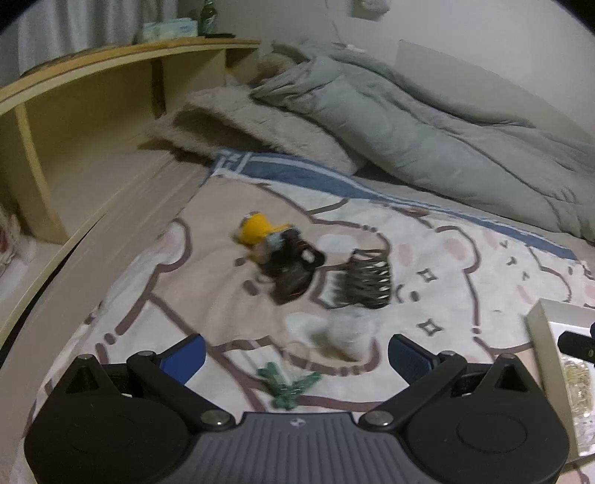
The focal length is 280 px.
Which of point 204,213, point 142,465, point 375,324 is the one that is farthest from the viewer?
point 204,213

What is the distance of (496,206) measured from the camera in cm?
58.7

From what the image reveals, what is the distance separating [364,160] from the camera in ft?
2.132

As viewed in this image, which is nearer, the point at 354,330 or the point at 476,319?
the point at 354,330

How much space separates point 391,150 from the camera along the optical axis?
1.883 ft

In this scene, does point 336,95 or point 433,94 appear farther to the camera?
point 433,94

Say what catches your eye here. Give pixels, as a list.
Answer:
- white tray (539, 328)

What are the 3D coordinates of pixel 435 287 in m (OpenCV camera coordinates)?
(0.213, 0.023, 0.389)

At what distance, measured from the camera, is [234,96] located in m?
0.509

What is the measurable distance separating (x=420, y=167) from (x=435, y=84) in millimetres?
617

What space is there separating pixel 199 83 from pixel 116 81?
290 mm

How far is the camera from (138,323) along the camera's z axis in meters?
0.268

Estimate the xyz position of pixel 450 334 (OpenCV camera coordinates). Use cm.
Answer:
(21.0, 8.6, 33.0)

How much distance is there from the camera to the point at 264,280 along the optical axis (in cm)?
36.6

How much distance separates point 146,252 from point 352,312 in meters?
0.273

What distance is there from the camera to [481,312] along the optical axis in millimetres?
356

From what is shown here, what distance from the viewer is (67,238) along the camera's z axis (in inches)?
13.48

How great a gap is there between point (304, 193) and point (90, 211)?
411 mm
